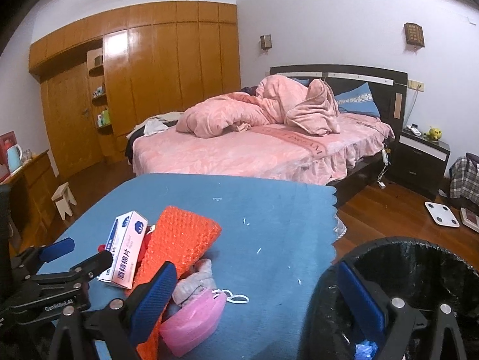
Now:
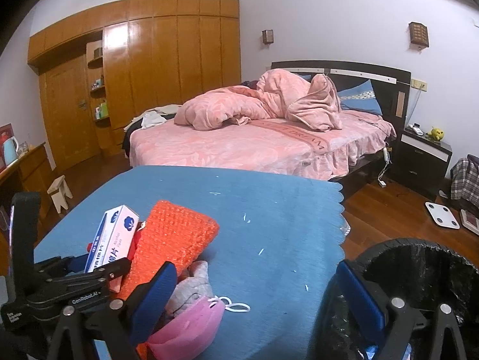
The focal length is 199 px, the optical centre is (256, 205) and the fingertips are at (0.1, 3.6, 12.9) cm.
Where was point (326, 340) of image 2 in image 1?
[315, 327]
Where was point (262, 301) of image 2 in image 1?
[260, 294]
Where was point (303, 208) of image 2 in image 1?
[299, 212]
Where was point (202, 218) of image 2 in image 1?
[207, 221]
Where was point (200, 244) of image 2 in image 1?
[206, 243]
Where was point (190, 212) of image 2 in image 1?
[197, 216]
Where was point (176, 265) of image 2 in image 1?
[184, 262]
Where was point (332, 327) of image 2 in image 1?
[319, 315]
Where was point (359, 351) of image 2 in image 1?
[344, 336]
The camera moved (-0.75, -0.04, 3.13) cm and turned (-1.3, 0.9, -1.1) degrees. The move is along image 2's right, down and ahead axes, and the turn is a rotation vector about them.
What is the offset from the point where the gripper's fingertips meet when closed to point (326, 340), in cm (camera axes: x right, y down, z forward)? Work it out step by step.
In image 1: (315, 327)
Lens distortion: too large to triangulate
Depth by eye ≈ 13.4 cm
Right of the camera ≈ 6.1 cm
Down from the camera ≈ 11.6 cm
Offset = (right, down, depth) - fingertips = (6.1, 11.6, 13.4) - (0.1, 3.6, 12.9) = (6.0, 8.0, 0.5) cm
Would the fingertips close on that exact spot? no
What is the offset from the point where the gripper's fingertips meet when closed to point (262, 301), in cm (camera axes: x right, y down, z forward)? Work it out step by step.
In image 1: (260, 294)
Lens distortion: too large to triangulate
Depth by eye ≈ 19.3 cm
Right of the camera ≈ 0.7 cm
Down from the camera ≈ 10.2 cm
Offset = (right, down, depth) - fingertips = (0.7, 10.2, 19.3) - (0.1, 3.6, 12.9) = (0.6, 6.6, 6.4) cm
Would the fingertips close on that exact spot? no
